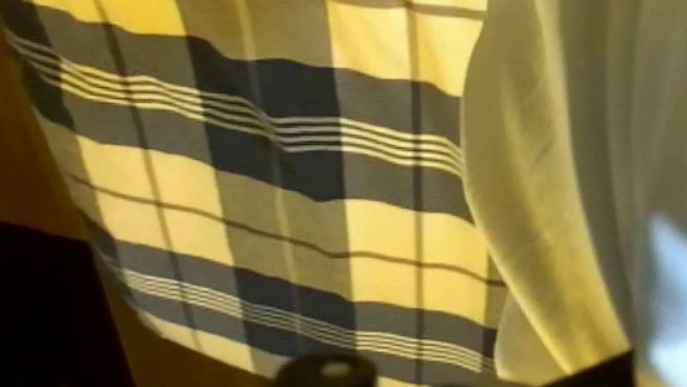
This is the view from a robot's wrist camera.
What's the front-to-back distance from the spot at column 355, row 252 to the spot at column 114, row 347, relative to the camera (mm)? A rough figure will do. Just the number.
1449
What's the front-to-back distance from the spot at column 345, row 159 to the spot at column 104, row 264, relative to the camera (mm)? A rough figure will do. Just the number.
283
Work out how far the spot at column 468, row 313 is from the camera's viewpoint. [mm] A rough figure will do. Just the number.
1008
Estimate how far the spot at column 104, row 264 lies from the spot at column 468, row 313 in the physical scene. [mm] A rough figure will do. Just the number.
479
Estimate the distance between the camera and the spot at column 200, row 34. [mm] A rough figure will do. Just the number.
894
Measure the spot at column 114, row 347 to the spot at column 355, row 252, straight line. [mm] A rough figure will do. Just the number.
1600
